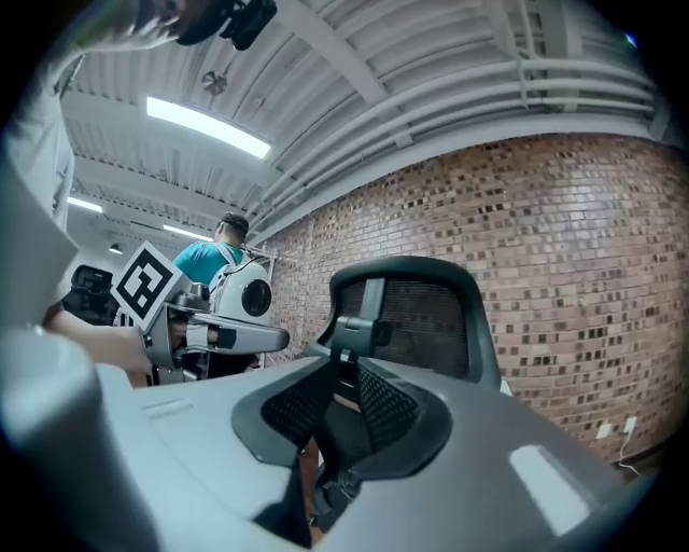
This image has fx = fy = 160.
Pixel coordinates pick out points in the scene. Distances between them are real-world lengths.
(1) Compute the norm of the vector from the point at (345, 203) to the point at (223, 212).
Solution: 2.55 meters.
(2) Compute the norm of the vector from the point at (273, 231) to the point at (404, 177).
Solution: 2.28 meters.
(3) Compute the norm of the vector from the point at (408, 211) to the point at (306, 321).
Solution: 1.43 meters.
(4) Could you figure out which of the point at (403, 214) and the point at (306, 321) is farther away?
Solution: The point at (306, 321).
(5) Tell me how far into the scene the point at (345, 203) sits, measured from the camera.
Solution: 1.65 meters.
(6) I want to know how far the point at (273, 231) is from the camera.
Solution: 2.68 meters.
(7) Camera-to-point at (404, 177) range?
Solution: 1.24 meters.
